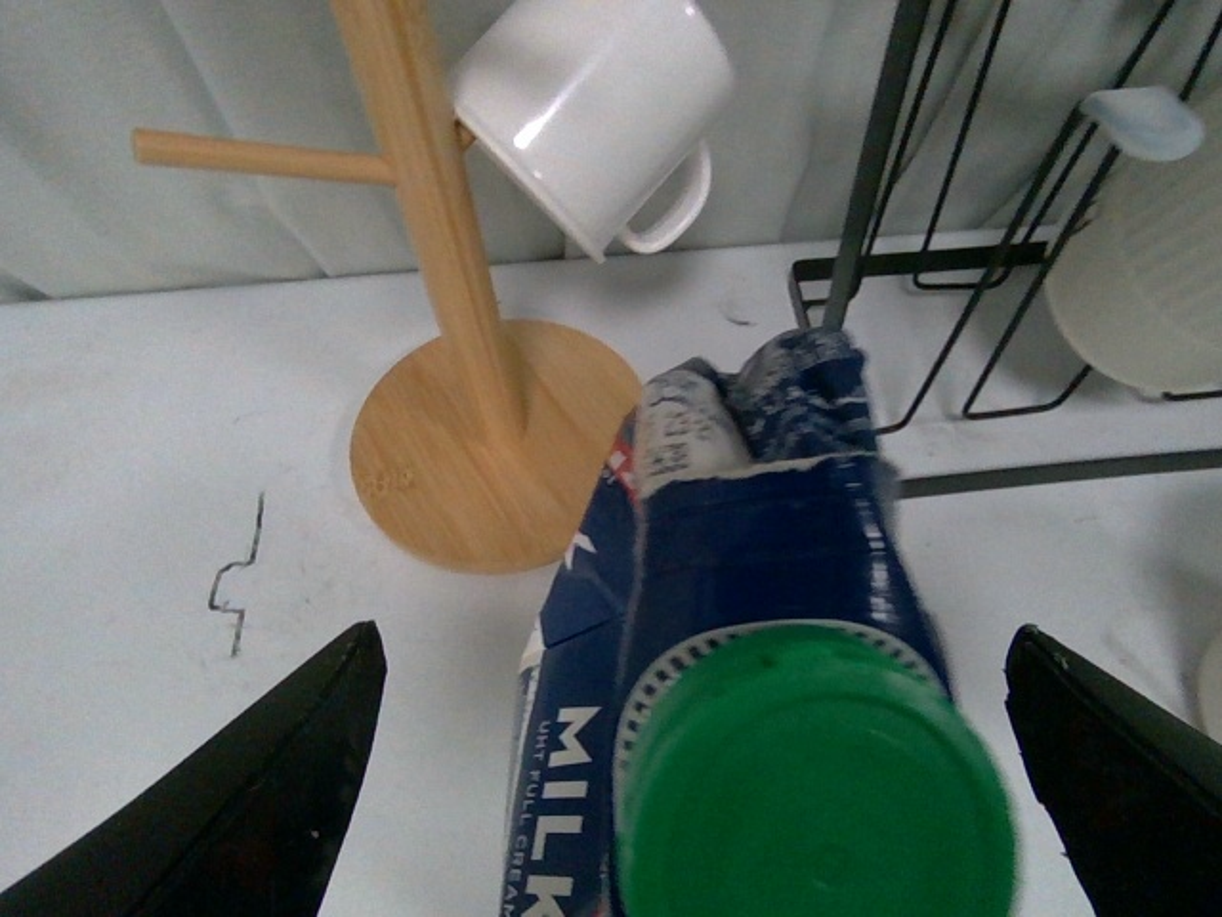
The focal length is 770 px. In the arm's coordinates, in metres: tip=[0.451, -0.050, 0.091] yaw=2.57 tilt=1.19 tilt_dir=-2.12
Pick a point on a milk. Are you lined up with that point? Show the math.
Milk: at (762, 648)
Going straight down, the gripper lands at: (677, 630)
Gap right in the picture ≈ 0.004 m
Gap up in the picture ≈ -0.021 m
Picture right, in the arm's axes = (cos(yaw), sin(yaw)) = (cos(2.57), sin(2.57)) = (-0.841, 0.541)
Picture up, in the arm's axes = (-sin(yaw), cos(yaw)) = (-0.541, -0.841)
Move = gap right × picture right + gap up × picture up = 0.004 × (-0.841, 0.541) + (-0.021) × (-0.541, -0.841) = (0.008, 0.020) m
Goal = tip + move = (0.451, -0.050) + (0.008, 0.020) = (0.459, -0.030) m
Length of the move = √(0.008² + 0.020²) = 0.022 m
Lined up (within 0.02 m)? 0.022 ≥ 0.02, so no
